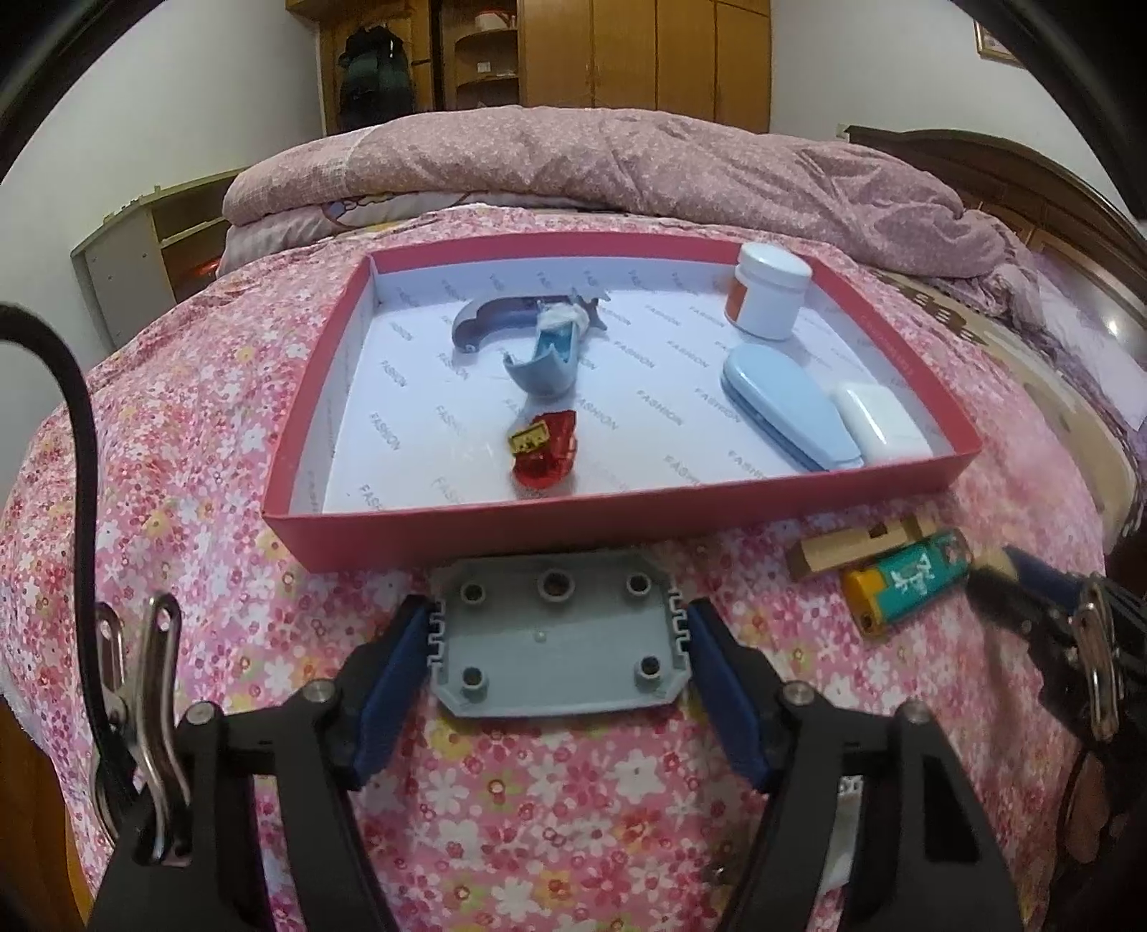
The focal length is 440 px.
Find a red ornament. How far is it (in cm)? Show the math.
Location: (539, 467)
Edge pixels: (522, 450), (576, 450)
Apparent size = 576 - 522 = 54 px
Real size ≈ 1.8 cm
Depth = focal length × real size / apparent size = 440 × 1.8 / 54 = 14.7 cm
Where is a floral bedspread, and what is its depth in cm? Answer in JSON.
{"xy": [579, 823], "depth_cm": 8.6}
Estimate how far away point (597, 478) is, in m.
0.15
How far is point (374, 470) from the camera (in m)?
0.15
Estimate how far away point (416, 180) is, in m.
0.54
